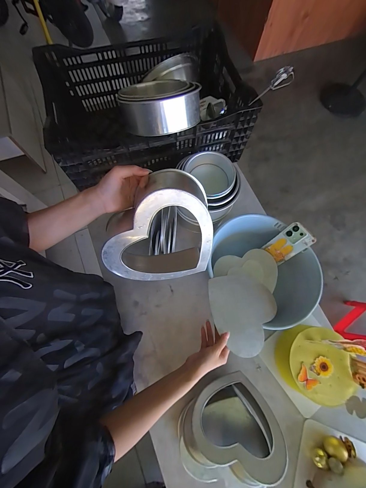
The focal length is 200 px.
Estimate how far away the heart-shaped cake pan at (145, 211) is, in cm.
39.2
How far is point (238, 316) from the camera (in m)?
0.515
